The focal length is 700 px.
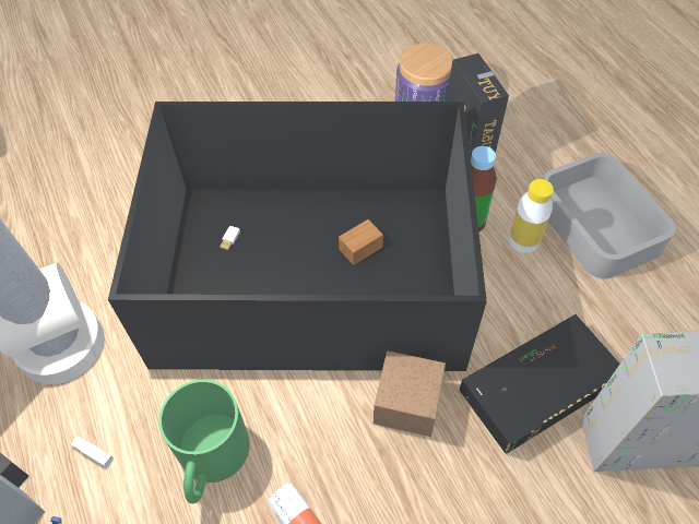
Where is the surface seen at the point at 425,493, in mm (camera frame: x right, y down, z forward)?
(86, 262, 787)

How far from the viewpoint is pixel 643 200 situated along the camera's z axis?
3.185 ft

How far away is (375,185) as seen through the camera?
1.027 m

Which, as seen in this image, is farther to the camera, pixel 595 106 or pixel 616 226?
pixel 595 106

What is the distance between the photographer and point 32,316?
77.1 cm

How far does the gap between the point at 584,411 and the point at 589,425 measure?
3.6 centimetres

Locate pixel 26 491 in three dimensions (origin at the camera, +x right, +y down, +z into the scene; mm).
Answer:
(-368, 262, 794)

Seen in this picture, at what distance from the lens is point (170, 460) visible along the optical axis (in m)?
0.812

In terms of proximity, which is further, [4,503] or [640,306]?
[640,306]

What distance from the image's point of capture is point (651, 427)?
68.5 cm

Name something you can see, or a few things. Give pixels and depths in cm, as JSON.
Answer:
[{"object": "bottle", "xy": [531, 216], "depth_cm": 90.6}, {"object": "plug", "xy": [92, 451], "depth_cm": 80.7}, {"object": "mug", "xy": [200, 429], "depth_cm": 82.8}, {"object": "tray", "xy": [606, 215], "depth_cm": 100.3}]

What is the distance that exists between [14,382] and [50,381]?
52mm

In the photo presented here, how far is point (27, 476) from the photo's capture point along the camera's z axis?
80.1 cm

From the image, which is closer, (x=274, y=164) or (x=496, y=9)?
(x=274, y=164)

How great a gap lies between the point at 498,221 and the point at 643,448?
0.382 meters

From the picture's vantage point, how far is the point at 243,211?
101.5 cm

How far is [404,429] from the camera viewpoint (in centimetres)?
82.4

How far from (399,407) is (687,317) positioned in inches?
16.42
